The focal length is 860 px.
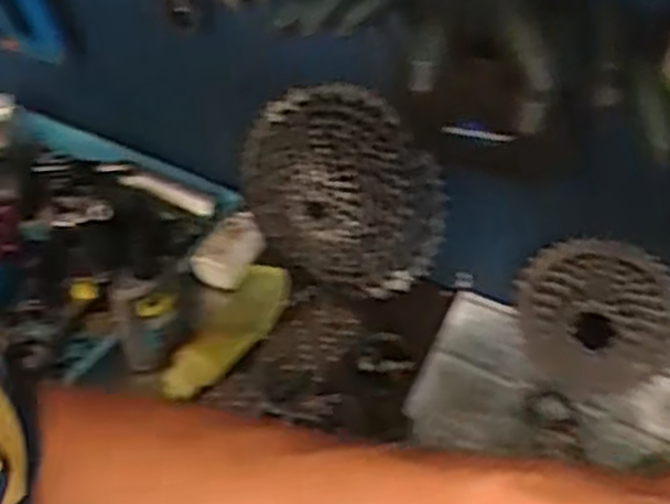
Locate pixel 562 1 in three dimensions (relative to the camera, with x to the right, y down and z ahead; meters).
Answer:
(0.145, -0.160, 0.553)

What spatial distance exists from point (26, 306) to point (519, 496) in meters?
0.554

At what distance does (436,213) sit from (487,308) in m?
0.128

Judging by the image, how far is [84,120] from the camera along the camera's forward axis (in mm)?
948

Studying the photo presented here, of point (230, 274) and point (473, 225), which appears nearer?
point (473, 225)

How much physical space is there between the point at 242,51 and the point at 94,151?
0.255m

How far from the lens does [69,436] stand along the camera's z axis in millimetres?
353

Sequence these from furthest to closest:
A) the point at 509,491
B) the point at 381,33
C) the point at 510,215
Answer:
the point at 510,215
the point at 381,33
the point at 509,491

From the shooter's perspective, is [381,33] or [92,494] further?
[381,33]

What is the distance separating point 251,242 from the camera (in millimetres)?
833

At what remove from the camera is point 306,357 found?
775 millimetres

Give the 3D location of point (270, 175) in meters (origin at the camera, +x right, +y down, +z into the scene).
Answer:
(-0.060, -0.070, 0.789)

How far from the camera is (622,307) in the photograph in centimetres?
68.3

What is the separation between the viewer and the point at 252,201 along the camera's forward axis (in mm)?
818

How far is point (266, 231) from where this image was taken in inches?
32.53

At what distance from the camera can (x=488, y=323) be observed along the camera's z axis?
0.790 m

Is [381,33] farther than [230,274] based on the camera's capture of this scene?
No

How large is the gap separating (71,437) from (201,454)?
0.054 metres

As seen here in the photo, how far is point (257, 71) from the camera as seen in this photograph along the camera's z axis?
772mm

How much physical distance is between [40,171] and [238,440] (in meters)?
0.601

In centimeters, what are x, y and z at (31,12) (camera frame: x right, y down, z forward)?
(-30.2, -23.8, 83.1)

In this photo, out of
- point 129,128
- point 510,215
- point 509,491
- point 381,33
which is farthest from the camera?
point 129,128

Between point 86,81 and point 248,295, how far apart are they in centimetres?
29.4
